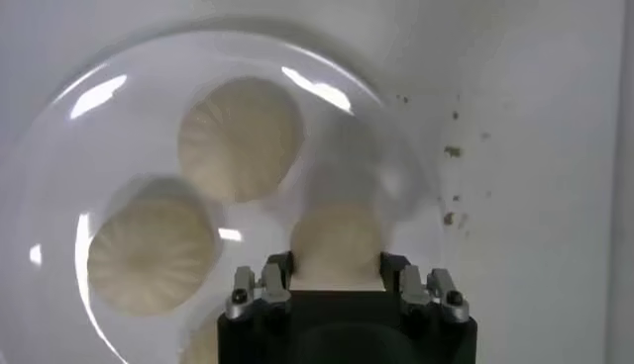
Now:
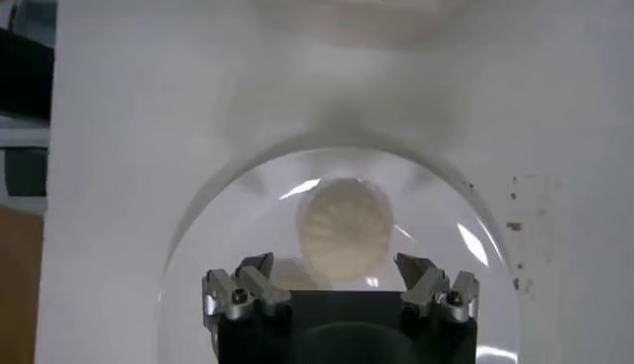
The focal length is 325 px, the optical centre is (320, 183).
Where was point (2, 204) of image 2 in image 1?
out of view
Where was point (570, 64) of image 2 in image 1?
out of view
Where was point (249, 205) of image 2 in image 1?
[120, 101]
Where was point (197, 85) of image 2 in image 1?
out of view
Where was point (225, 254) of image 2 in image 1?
[95, 163]
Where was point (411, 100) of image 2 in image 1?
out of view
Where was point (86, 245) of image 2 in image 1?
out of view
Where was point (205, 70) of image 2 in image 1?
out of view
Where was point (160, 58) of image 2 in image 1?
out of view
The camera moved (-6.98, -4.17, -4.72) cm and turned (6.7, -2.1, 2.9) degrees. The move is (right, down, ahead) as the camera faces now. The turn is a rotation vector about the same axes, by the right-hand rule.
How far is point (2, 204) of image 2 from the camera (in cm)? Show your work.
Match in image 1: out of view, so can't triangulate
Depth by eye ≈ 86.8 cm
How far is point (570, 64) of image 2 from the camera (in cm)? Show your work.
Match in image 1: out of view, so can't triangulate
Depth by eye ≈ 32.2 cm
